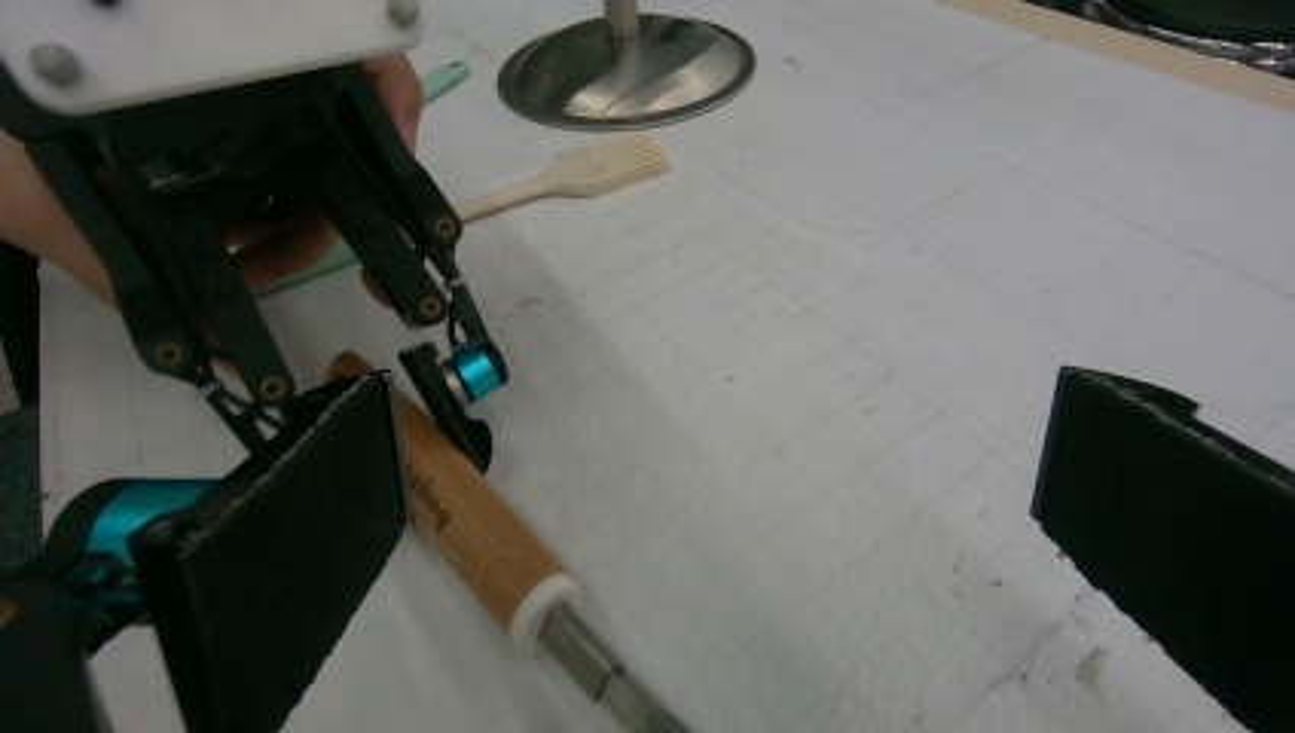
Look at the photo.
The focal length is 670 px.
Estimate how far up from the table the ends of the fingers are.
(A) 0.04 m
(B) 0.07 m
(B) 0.07 m

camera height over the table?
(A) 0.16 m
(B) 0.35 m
(A) 0.16 m

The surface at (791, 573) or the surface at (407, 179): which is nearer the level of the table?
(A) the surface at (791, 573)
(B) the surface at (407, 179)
(A) the surface at (791, 573)

